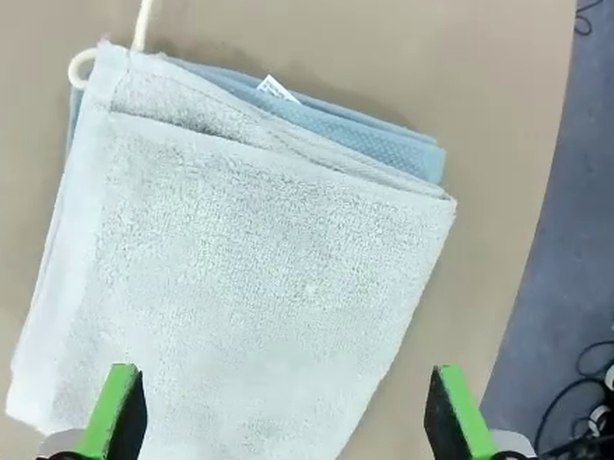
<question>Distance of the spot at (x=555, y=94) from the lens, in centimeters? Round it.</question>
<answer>25 cm</answer>
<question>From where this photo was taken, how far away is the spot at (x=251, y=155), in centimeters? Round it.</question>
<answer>21 cm</answer>
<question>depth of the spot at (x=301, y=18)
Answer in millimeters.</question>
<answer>239 mm</answer>
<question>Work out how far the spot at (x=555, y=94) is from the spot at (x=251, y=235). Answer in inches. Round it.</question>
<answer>7 in</answer>
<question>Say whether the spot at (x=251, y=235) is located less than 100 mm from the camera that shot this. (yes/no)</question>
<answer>no</answer>
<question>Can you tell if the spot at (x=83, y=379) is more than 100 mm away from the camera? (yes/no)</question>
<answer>yes</answer>
